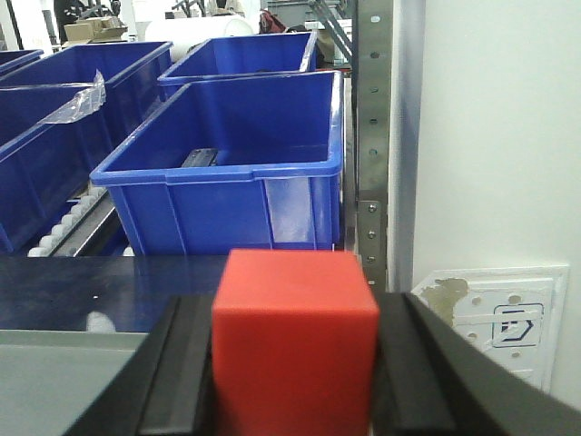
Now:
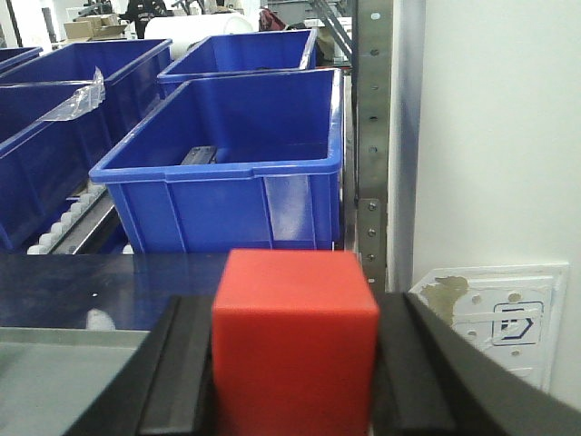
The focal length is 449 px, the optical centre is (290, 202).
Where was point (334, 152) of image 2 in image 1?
[334, 154]
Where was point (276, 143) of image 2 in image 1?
[276, 145]
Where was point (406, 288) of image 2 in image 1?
[406, 289]
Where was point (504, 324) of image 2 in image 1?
[504, 326]
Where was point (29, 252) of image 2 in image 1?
[30, 254]
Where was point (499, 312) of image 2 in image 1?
[499, 313]
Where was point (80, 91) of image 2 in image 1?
[81, 93]
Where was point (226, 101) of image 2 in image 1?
[226, 103]
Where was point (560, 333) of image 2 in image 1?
[561, 335]
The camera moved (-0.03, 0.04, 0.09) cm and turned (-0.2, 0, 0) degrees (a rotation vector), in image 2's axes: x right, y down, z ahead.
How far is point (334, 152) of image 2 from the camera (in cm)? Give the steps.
Same point in image 1: (334, 154)
Lens distortion: small
Without the rotation = (334, 154) rotated by (0.2, 0, 0) degrees = (334, 152)
Parallax in x = 334 − 334 = 0 px, too small to triangulate
Depth by eye ≈ 59.7 cm
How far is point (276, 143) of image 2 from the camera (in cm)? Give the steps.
Same point in image 1: (276, 145)
Lens distortion: small
Without the rotation = (276, 145) rotated by (0.2, 0, 0) degrees = (276, 143)
Parallax in x = 276 − 276 = 0 px, too small to triangulate
Depth by eye ≈ 102.8 cm
